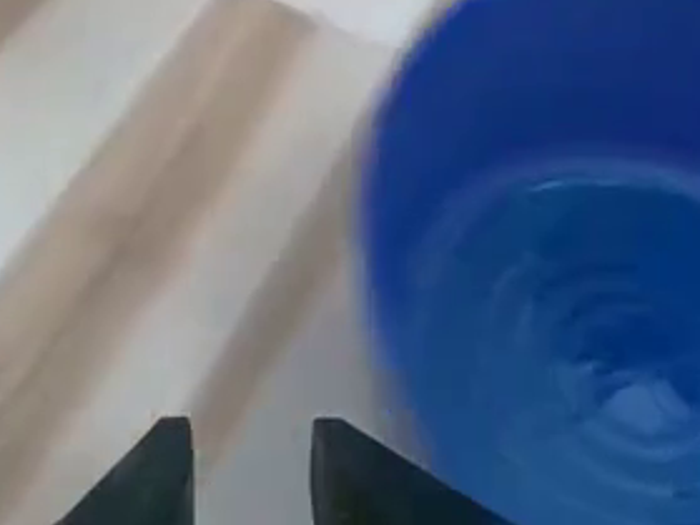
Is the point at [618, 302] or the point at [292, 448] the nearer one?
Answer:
The point at [292, 448]
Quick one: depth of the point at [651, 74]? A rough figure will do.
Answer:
Roughly 16 cm
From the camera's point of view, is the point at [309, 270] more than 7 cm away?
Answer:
Yes
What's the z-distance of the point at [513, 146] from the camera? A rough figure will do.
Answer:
Roughly 16 cm
